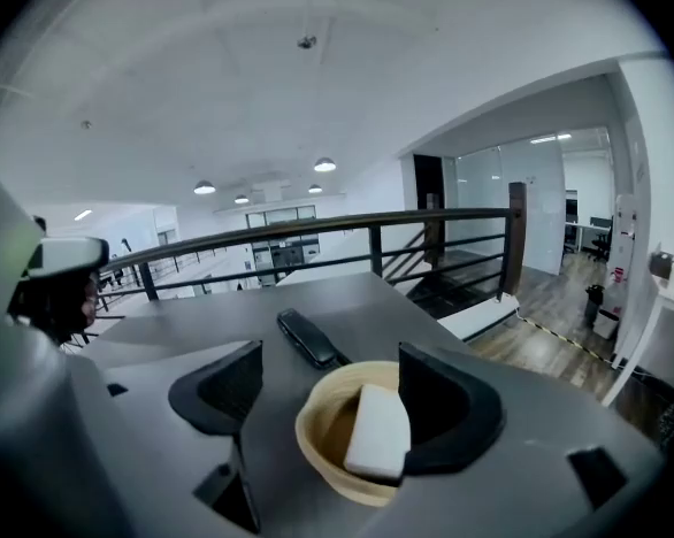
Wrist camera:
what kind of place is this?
It's an indoor office or workshop space with white walls, on an upper level with a railing.
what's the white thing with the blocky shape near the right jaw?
a white rectangular block
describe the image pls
A wrist camera view of two black gripper fingers over a gray table with a tan bowl holding a white block and a dark elongated object nearby, with a railing and office space behind.
If you measured straight from the spot at (x=309, y=339) to the surface at (x=196, y=123) with a ruler, what would you get, in feet? Digits only.
15.9
